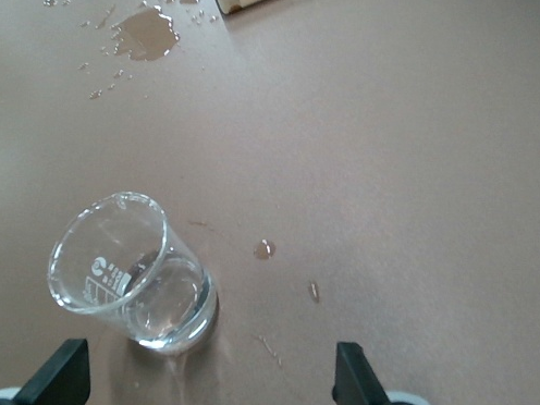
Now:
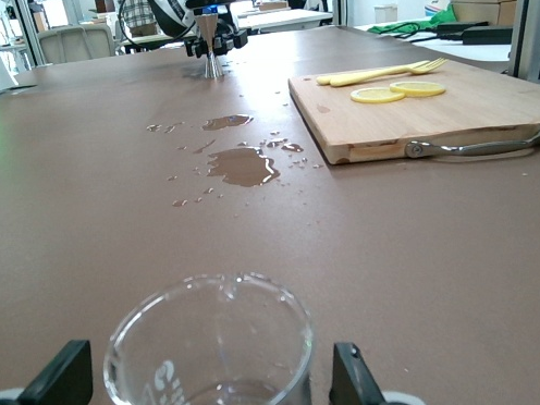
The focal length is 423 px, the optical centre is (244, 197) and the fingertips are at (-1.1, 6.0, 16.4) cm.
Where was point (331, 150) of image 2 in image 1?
[221, 0]
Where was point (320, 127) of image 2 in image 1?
out of view
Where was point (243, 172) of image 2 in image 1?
[147, 43]
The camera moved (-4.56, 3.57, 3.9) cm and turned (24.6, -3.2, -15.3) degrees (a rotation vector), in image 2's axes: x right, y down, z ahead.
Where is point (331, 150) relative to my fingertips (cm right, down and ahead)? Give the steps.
Same point in image 1: (221, 0)
Lens distortion: small
Corrected for the turn = (221, 0) rotated by (-24.6, 3.2, 15.3) degrees = (271, 196)
Disparity in x = 271 - 331 = -60 px
Pixels from centre = 271 - 244 = 27 px
Depth = (focal length · move right - pixels from centre · move ahead) / disparity = (423 · (-4.56) - 27 · 3.9) / (-60) = (-1928.88 - 105.3) / (-60) = -2034.18 / (-60) = 33.9 cm
Right of the camera = (x - centre x) · depth / focal length = (331 - 244) · 33.9 / 423 = 7.0 cm
Down from the camera = (y - centre y) · depth / focal length = (150 - 197) · 33.9 / 423 = -3.8 cm
Offset = (right, down, depth) - fingertips = (7.0, -3.8, 33.9) - (-1.1, 6.0, 16.4) = (8.1, -9.8, 17.5) cm
Is that point where the fingertips would close? no
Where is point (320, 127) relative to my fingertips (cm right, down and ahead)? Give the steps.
Same point in image 1: out of view, so can't triangulate
Estimated depth ≈ 38.0 cm
Right of the camera = (x - centre x) · depth / focal length = (320 - 244) · 38.0 / 423 = 6.8 cm
Down from the camera = (y - centre y) · depth / focal length = (127 - 197) · 38.0 / 423 = -6.3 cm
Offset = (right, down, depth) - fingertips = (6.8, -6.3, 38.0) - (-1.1, 6.0, 16.4) = (7.9, -12.3, 21.6) cm
Is that point where the fingertips would close? no
